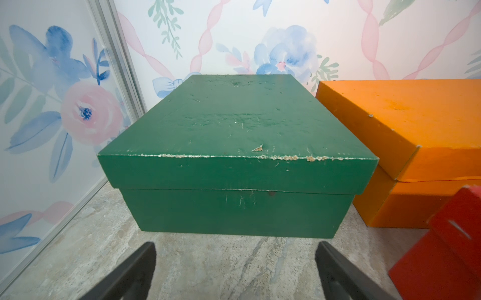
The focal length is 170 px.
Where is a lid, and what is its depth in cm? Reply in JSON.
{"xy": [236, 131], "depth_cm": 17.8}
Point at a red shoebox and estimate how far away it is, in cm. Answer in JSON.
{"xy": [436, 272], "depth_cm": 13.1}
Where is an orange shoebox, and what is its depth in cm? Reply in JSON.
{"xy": [414, 120], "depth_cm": 19.0}
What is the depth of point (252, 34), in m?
0.383
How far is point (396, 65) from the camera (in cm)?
39.4
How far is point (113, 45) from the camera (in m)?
0.394
